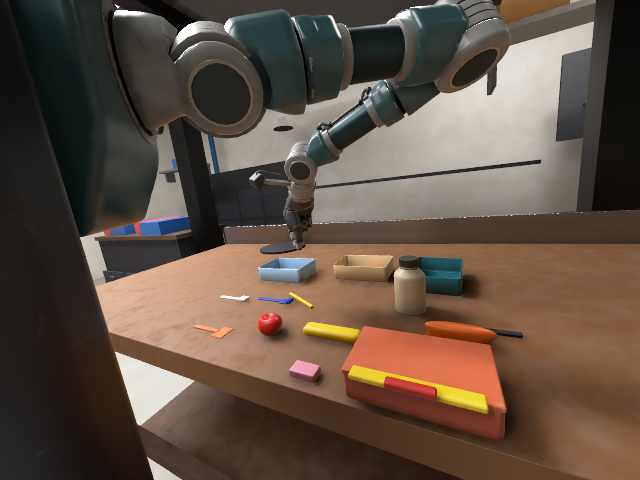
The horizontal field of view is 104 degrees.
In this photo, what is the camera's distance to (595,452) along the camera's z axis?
27.4 centimetres

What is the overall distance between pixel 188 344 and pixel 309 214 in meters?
0.42

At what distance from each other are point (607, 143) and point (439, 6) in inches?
79.64

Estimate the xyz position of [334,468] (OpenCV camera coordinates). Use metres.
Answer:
(0.049, 0.772, 0.852)

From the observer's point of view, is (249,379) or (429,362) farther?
(249,379)

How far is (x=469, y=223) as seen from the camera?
109.0 centimetres

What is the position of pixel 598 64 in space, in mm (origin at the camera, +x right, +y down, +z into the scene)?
(1698, -1070, 1536)

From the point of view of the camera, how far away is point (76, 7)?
17.1 centimetres

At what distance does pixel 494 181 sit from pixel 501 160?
303mm

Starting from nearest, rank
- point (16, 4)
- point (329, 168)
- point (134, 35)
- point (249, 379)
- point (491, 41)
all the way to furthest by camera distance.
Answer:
point (16, 4) → point (134, 35) → point (491, 41) → point (249, 379) → point (329, 168)

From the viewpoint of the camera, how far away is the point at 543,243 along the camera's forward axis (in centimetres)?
99.4

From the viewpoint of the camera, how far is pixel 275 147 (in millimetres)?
5289

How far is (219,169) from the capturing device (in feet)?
20.05

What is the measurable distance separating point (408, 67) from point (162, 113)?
0.975 ft

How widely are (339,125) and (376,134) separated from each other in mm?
4313

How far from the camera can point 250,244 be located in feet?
5.46

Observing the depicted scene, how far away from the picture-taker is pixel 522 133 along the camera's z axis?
138.30 inches

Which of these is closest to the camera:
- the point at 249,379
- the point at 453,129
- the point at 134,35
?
the point at 134,35

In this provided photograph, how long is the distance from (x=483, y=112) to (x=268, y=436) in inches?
178.31

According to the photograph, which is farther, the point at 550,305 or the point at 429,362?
the point at 550,305

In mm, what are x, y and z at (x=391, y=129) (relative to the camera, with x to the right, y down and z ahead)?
(1201, -1856, 4233)

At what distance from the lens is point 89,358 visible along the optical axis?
15.4cm

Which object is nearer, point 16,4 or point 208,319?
point 16,4
